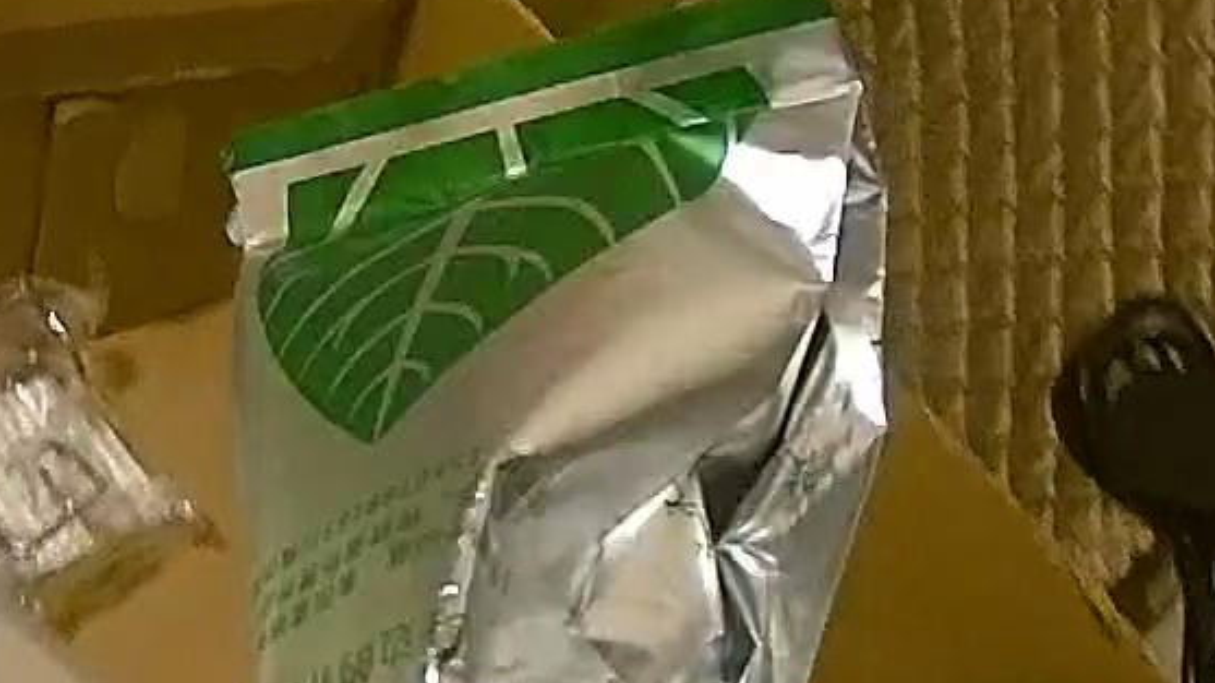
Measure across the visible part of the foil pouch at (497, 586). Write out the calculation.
Actual span ≈ 5.0 cm
Endpoints: (250, 593), (839, 577)
Span in the image = √((839 − 250)² + (593 − 577)²) = 589 px
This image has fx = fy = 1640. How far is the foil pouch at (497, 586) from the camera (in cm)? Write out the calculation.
Depth = focal length × actual span ÷ span in the image = 1640 × 5.0 ÷ 589 = 13.9 cm
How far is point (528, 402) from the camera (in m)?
0.139
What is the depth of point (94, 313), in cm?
42.9
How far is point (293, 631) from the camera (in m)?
0.131
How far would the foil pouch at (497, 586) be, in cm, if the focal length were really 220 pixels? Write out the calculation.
Depth = focal length × actual span ÷ span in the image = 220 × 5.0 ÷ 589 = 1.9 cm
